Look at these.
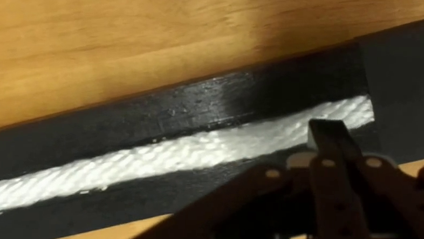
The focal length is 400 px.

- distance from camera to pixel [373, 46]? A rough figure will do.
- Depth: 184 mm.
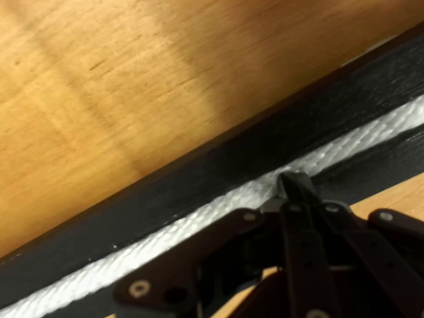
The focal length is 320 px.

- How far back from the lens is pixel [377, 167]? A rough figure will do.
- That's 159 mm.
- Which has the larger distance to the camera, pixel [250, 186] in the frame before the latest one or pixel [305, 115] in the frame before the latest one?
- Farther: pixel [305, 115] in the frame before the latest one
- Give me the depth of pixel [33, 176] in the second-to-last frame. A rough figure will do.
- Looks like 229 mm.
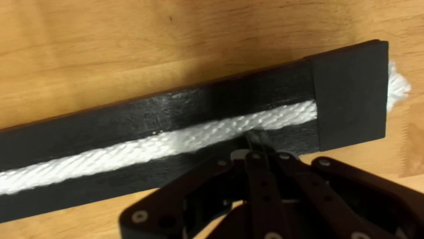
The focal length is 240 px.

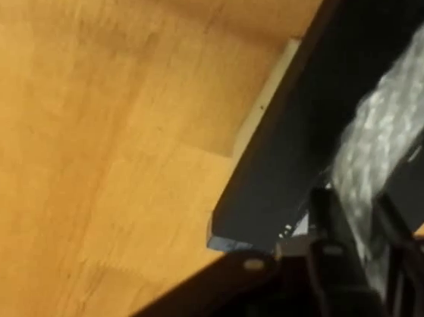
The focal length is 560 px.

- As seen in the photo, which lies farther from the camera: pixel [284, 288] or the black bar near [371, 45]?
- the black bar near [371, 45]
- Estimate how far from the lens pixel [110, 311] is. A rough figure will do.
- 343 mm, roughly.
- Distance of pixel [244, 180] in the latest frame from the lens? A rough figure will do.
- Pixel [244, 180] in the latest frame sits about 180 mm away.
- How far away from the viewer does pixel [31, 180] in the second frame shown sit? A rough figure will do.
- 245 mm.
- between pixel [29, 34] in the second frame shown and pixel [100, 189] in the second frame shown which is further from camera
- I think pixel [100, 189] in the second frame shown.
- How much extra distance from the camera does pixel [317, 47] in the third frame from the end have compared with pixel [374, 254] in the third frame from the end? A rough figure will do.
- Roughly 100 mm.
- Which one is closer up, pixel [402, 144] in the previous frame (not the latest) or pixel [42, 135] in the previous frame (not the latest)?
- It's pixel [42, 135] in the previous frame (not the latest).
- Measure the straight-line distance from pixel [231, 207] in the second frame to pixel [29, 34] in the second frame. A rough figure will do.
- Around 155 mm.
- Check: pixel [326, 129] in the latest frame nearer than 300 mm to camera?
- Yep.
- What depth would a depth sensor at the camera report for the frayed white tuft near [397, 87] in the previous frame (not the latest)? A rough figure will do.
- It's 170 mm away.
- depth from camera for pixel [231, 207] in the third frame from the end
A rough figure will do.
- Pixel [231, 207] in the third frame from the end sits about 175 mm away.
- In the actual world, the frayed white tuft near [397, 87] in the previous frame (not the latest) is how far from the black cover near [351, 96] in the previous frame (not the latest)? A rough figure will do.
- About 36 mm apart.
